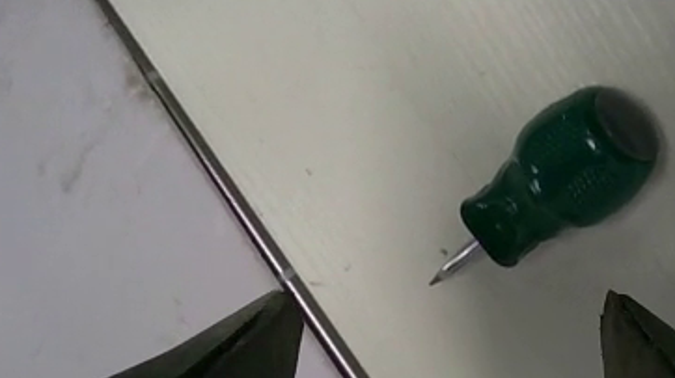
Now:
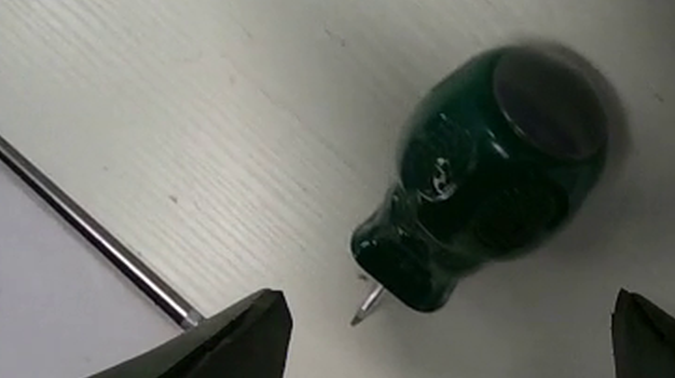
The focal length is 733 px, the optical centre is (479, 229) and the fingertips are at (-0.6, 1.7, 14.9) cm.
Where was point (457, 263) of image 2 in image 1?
[545, 225]
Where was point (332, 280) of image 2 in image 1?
[419, 247]
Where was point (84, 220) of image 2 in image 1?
[223, 181]
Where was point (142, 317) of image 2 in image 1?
[249, 265]
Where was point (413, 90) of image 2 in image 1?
[520, 111]
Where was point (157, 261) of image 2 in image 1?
[274, 221]
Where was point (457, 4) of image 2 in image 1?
[568, 59]
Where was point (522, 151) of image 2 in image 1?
[607, 149]
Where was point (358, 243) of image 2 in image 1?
[472, 205]
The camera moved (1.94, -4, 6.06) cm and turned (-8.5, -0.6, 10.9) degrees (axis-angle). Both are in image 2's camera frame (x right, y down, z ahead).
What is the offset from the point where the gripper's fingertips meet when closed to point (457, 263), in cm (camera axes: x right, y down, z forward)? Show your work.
Same point in image 1: (545, 225)
Lens distortion: small
Without the rotation = (545, 225) rotated by (8.5, 0.6, -10.9) degrees = (541, 103)
Shift in y = 103 - 263 = -160 px
Pixels from centre = 103 - 229 = -126 px
Depth = (focal length × move down - pixels from centre × move ahead) / shift = (733 × (-4) - (-126) × 6.06) / (-160) = (-2932 - (-763.56)) / (-160) = -2168.44 / (-160) = 13.6 cm
Right of the camera = (x - centre x) × depth / focal length = (457 - 479) × 13.6 / 733 = -0.4 cm
Down from the camera = (y - centre y) × depth / focal length = (263 - 229) × 13.6 / 733 = 0.6 cm
Offset = (right, down, depth) - fingertips = (-0.4, 0.6, 13.6) - (-0.6, 1.7, 14.9) = (0.2, -1.1, -1.3) cm
Between the fingers? maybe
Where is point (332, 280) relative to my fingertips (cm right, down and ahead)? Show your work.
Same point in image 1: (419, 247)
Lens distortion: small
Without the rotation = (419, 247) rotated by (8.5, 0.6, -10.9) degrees = (420, 149)
Shift in y = 149 - 280 = -131 px
Pixels from centre = 149 - 229 = -80 px
Depth = (focal length × move down - pixels from centre × move ahead) / shift = (733 × (-4) - (-80) × 6.06) / (-131) = (-2932 - (-484.8)) / (-131) = -2447.2 / (-131) = 18.7 cm
Right of the camera = (x - centre x) × depth / focal length = (332 - 479) × 18.7 / 733 = -3.8 cm
Down from the camera = (y - centre y) × depth / focal length = (280 - 229) × 18.7 / 733 = 1.3 cm
Offset = (right, down, depth) - fingertips = (-3.8, 1.3, 18.7) - (-0.6, 1.7, 14.9) = (-3.2, -0.4, 3.8) cm
Between the fingers? no
